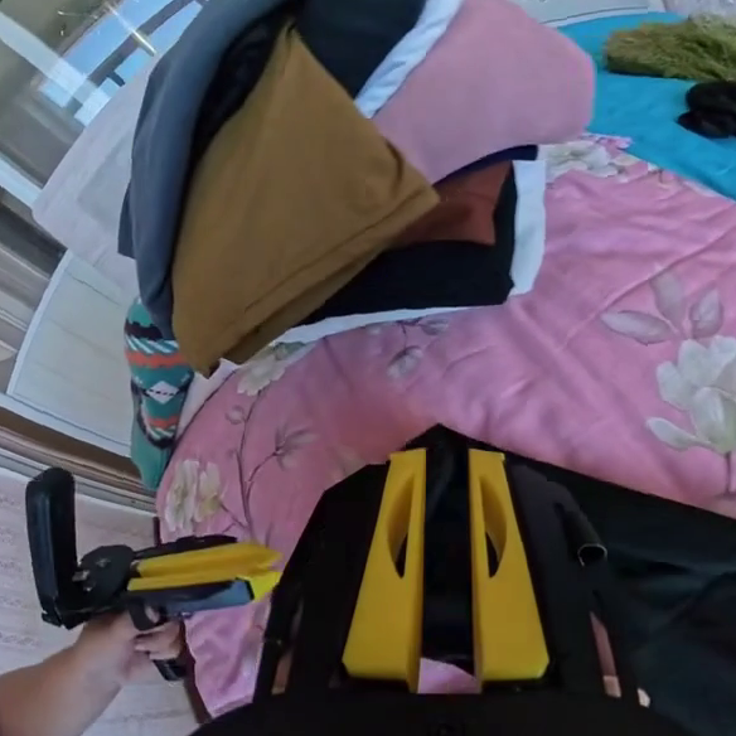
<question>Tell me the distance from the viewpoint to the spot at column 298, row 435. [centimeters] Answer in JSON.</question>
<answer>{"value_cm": 36.2}</answer>
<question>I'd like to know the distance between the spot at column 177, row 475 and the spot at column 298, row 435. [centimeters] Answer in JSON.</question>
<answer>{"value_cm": 25.5}</answer>
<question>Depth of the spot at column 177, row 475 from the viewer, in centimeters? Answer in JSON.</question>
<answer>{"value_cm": 47.8}</answer>
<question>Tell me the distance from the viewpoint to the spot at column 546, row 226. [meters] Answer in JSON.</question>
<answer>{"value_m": 0.320}</answer>
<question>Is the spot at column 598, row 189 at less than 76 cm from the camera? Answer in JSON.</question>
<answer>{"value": true}</answer>
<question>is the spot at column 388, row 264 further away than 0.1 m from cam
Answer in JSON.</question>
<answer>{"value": true}</answer>
